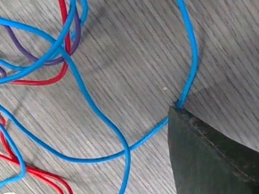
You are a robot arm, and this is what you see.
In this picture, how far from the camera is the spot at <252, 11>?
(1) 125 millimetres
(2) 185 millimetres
1
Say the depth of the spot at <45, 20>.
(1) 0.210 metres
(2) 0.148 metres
2
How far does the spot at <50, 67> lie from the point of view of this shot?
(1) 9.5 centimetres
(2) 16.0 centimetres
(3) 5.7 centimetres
2
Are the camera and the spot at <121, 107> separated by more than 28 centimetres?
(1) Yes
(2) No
2
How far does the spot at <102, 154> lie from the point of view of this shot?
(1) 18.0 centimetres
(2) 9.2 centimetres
1
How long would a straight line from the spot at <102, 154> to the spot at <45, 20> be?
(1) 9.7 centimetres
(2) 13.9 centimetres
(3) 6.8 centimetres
3
